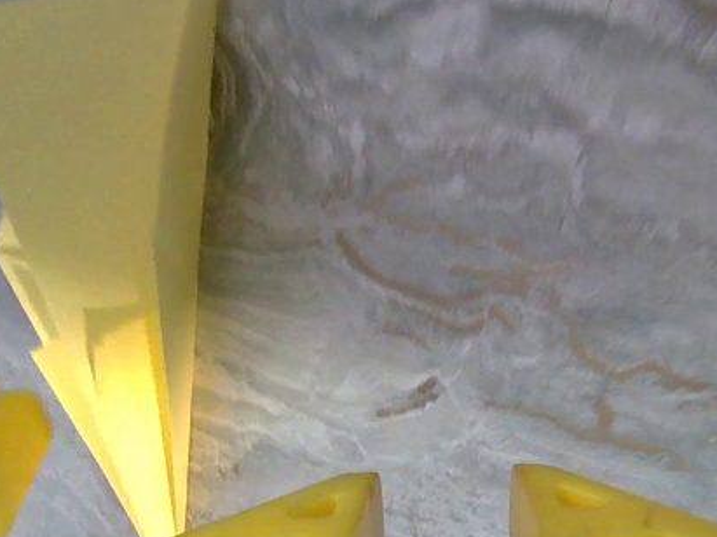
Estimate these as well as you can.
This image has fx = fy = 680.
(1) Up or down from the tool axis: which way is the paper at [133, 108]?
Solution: up
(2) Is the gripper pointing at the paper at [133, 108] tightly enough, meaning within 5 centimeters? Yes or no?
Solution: no
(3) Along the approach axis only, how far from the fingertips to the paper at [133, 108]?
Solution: 12.8 centimeters
